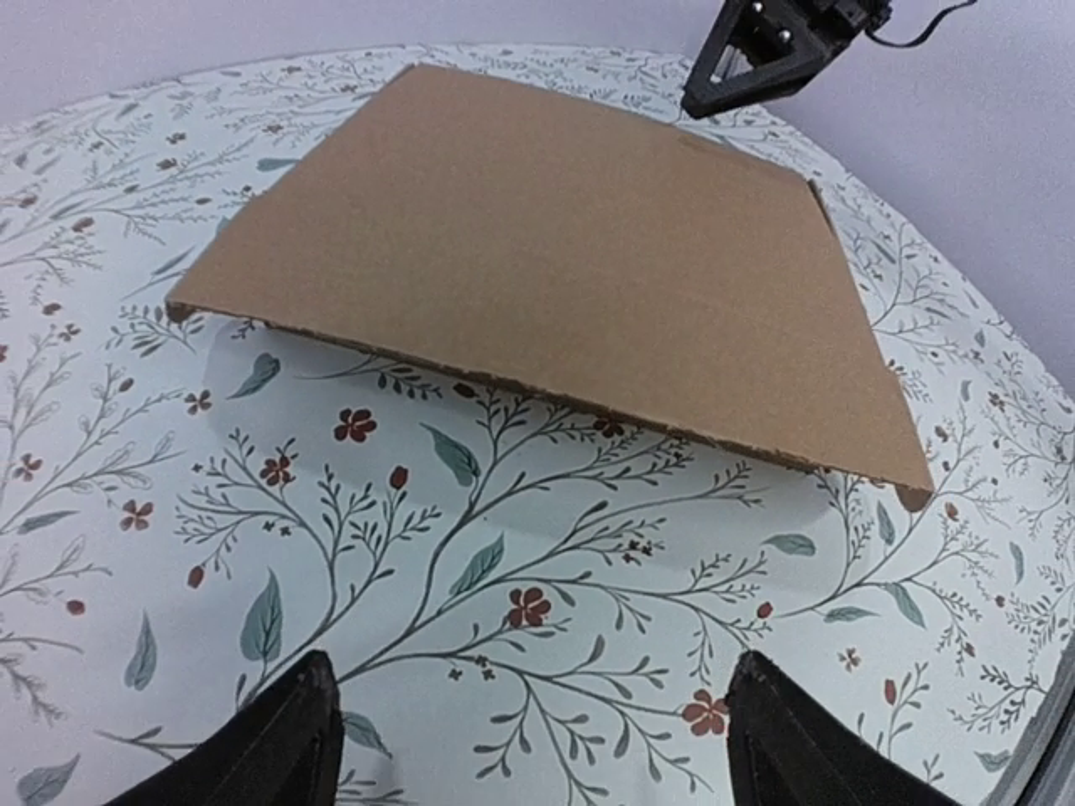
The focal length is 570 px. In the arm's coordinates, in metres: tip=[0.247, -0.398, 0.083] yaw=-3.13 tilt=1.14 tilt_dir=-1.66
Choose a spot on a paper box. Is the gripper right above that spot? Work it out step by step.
Paper box: at (494, 230)
Going straight down, the gripper lands at: (479, 733)
Error right in the picture ≈ -0.011 m, after correcting for the viewing angle (in raw pixels, the point is right of the landing spot)
Error up in the picture ≈ 0.153 m
Picture right, in the arm's axes = (cos(yaw), sin(yaw)) = (cos(-3.13), sin(-3.13)) = (-1.000, -0.012)
Picture up, in the arm's axes = (-sin(yaw), cos(yaw)) = (0.012, -1.000)
Move = error right × picture right + error up × picture up = -0.011 × (-1.000, -0.012) + 0.153 × (0.012, -1.000) = (0.013, -0.153) m
New position = tip + move = (0.247, -0.398) + (0.013, -0.153) = (0.260, -0.551) m
Length of the move = √(0.013² + (-0.153)²) = 0.154 m
Lined up (within 0.02 m)? 0.154 ≥ 0.02, so no
